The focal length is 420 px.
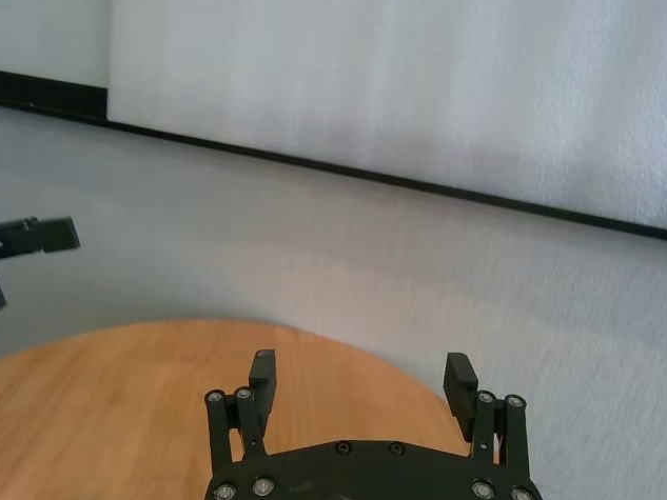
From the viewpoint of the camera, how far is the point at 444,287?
52.3 cm

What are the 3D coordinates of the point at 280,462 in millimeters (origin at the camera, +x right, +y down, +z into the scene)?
(-14, 57, 110)

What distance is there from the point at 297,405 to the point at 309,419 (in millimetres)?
23

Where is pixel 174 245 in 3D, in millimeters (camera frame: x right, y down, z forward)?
(-253, -7, 658)

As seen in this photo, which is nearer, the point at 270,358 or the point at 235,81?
the point at 270,358

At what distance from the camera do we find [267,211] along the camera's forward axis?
22.98 inches

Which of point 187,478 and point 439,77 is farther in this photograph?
point 439,77

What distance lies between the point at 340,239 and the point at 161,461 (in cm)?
32.2

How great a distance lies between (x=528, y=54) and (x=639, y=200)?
18.1cm

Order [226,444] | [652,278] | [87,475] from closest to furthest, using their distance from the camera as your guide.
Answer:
1. [226,444]
2. [87,475]
3. [652,278]

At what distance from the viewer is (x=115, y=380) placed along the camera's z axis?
0.451 meters

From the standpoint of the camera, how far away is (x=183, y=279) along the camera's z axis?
66.8 centimetres

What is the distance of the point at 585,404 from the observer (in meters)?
0.499

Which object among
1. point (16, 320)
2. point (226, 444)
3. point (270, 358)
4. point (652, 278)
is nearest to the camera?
point (226, 444)

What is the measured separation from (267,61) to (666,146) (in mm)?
430

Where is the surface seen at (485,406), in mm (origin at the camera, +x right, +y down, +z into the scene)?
(49, 51, 134)

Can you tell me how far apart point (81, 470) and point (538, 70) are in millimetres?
554

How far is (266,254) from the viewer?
603mm

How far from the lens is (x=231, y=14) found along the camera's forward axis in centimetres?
50.1

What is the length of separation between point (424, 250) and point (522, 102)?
0.644 ft

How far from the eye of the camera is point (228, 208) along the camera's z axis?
60.5cm

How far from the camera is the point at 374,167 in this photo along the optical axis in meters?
0.492

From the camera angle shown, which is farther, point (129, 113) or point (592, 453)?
point (129, 113)
